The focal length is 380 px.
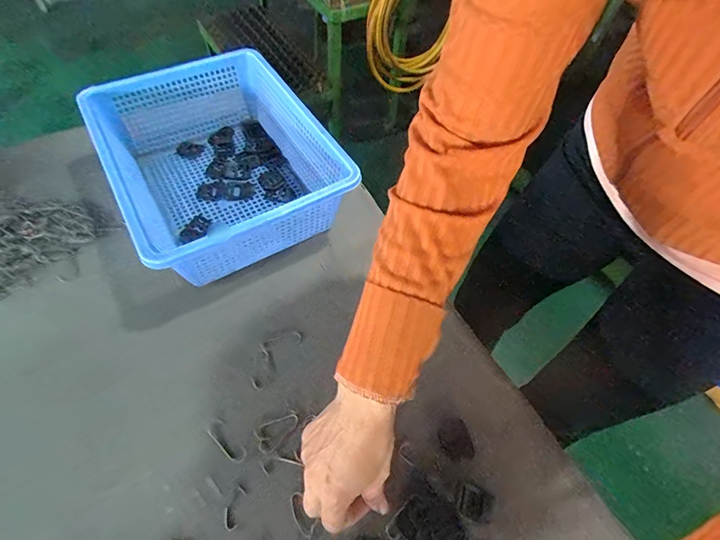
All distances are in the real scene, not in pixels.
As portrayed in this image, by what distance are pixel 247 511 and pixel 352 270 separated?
10.61 inches

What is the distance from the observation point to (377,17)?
1.193 m

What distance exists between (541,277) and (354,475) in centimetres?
43.5

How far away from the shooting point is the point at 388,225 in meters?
0.296

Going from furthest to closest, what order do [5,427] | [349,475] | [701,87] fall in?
[5,427]
[349,475]
[701,87]

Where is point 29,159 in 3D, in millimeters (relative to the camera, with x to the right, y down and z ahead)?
(-467, -156, 544)

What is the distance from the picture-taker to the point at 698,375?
449mm

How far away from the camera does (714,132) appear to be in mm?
185

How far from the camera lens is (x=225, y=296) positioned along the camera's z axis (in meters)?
0.450

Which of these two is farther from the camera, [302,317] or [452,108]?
[302,317]

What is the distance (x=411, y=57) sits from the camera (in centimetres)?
136.7

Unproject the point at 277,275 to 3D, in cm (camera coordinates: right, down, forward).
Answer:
(-10.1, 0.6, 47.2)

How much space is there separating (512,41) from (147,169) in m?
0.516

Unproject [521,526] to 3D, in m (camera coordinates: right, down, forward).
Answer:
(0.143, 0.227, 0.341)

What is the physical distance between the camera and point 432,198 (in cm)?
27.7

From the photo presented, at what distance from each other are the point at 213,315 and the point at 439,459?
0.280 metres

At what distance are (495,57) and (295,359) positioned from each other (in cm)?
32.7

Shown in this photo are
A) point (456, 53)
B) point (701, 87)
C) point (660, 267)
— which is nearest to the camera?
point (701, 87)

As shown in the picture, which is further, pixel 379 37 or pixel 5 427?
pixel 379 37

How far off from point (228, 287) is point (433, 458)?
0.957ft

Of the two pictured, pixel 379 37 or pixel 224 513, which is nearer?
pixel 224 513

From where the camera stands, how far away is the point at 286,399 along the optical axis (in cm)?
39.1

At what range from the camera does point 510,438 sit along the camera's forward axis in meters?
0.377
